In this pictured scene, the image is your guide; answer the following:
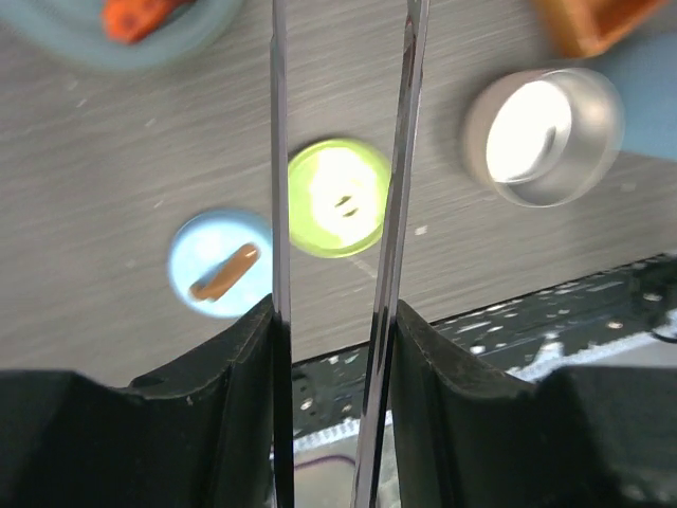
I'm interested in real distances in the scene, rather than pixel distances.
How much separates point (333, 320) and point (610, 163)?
34.0 centimetres

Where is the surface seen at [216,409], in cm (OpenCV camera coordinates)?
(-1.9, 2.4, 6.4)

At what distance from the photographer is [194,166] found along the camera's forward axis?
38.0 cm

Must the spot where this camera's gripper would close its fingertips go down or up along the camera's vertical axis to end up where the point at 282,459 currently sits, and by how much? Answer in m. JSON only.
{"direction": "down", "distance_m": 0.039}

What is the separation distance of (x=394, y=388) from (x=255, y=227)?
0.30 meters

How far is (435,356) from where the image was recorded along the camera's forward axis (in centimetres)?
9.0

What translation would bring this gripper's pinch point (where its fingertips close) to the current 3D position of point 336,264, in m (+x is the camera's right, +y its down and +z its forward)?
(0.000, -0.008, 0.287)

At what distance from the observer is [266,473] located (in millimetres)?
111

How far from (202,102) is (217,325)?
226mm

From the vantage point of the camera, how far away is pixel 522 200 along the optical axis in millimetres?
384

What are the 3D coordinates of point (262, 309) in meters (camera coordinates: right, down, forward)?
(-0.023, 0.016, 0.125)

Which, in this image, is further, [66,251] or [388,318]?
[66,251]

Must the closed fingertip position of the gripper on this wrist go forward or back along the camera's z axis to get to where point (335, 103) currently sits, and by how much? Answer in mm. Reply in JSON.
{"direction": "forward", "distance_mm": 226}

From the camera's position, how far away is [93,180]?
0.37 metres

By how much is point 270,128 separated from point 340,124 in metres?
0.06

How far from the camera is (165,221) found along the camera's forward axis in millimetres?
395

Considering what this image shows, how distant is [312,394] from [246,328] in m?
0.41

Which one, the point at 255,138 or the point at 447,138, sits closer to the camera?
the point at 255,138

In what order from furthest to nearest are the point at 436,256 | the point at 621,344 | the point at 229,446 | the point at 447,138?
the point at 621,344 → the point at 436,256 → the point at 447,138 → the point at 229,446

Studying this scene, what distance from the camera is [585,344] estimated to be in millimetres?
525

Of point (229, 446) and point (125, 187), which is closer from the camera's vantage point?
point (229, 446)

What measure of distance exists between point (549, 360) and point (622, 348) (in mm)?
103

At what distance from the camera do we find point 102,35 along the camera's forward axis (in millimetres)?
316

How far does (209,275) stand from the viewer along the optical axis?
15.61 inches

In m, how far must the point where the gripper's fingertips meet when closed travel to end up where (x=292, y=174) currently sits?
0.25

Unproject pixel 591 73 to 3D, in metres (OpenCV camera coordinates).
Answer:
(0.240, -0.173, 0.389)

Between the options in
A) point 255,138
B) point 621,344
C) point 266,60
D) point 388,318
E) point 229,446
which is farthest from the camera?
point 621,344
